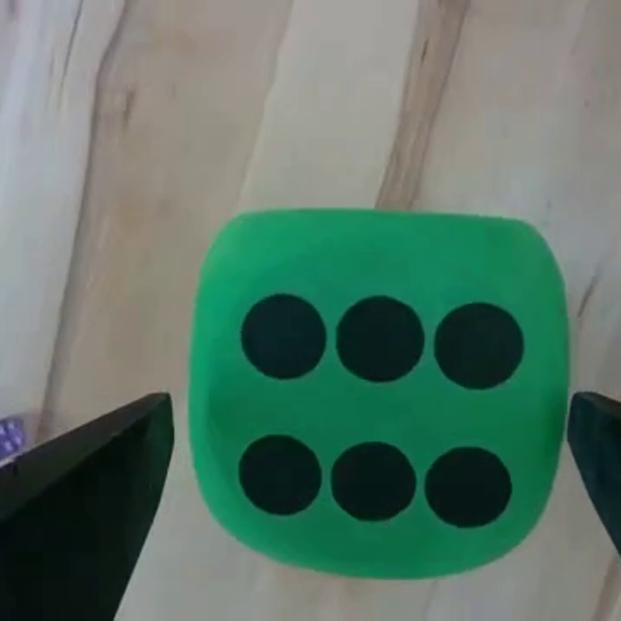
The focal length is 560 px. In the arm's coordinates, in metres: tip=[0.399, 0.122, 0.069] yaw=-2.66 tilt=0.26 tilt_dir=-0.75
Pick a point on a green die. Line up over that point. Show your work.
Green die: at (375, 407)
Spot straight below the gripper: (375, 412)
Offset right in the image ≈ 0.000 m
Offset up in the image ≈ 0.001 m
Image right, in the arm's axes = (cos(yaw), sin(yaw)) = (cos(-2.66), sin(-2.66)) = (-0.886, -0.463)
Image up, in the arm's axes = (-sin(yaw), cos(yaw)) = (0.463, -0.886)
Move = offset right · image right + offset up · image up = 0.000 · (-0.886, -0.463) + 0.001 · (0.463, -0.886) = (0.000, -0.001) m
Goal = tip + move = (0.399, 0.122) + (0.000, -0.001) = (0.399, 0.121) m
Length of the move = √(0.000² + (-0.001)²) = 0.001 m
Lined up already (within 0.02 m)? 0.001 < 0.02, so yes
